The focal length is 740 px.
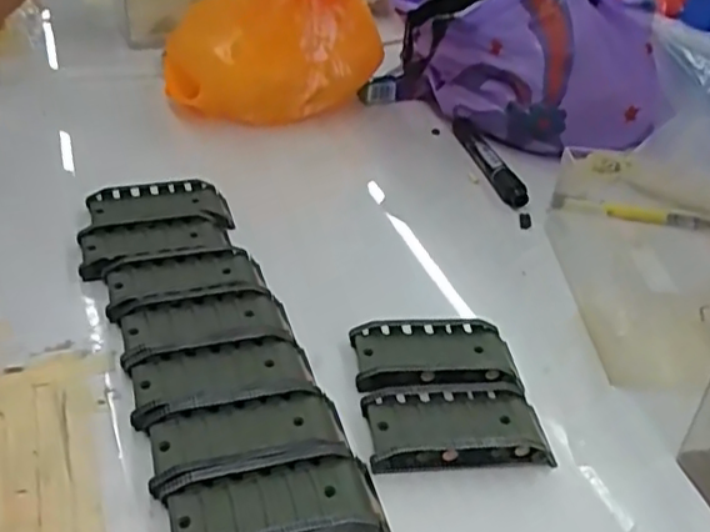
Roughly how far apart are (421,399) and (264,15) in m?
0.371

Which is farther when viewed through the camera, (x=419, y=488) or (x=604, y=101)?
(x=604, y=101)

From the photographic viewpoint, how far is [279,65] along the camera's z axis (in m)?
0.632

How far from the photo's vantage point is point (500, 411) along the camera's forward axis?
1.301 ft

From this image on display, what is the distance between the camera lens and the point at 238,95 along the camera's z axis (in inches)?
25.66

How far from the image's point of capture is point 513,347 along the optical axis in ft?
1.512

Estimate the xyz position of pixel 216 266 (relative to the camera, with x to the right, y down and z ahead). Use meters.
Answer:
(-0.089, 0.000, 0.478)

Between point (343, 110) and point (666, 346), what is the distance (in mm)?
414

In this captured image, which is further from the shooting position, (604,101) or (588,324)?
(604,101)

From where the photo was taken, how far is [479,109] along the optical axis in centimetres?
68.3

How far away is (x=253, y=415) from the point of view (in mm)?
379

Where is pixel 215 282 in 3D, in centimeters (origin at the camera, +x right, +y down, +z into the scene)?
(-8.6, 1.0, 45.8)

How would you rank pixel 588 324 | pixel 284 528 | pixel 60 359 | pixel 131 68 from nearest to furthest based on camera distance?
1. pixel 284 528
2. pixel 60 359
3. pixel 588 324
4. pixel 131 68

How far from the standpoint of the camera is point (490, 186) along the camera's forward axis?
61.3cm

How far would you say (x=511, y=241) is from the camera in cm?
56.4

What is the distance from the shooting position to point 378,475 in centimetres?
37.0

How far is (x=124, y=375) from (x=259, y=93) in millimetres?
328

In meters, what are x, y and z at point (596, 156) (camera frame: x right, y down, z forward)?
(0.179, -0.081, 0.540)

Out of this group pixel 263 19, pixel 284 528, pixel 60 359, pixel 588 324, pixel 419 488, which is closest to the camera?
pixel 284 528

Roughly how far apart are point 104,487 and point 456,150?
1.413ft

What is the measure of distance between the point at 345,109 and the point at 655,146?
293 mm

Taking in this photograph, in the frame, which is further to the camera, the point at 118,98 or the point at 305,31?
the point at 118,98

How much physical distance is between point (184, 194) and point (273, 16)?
0.181 meters
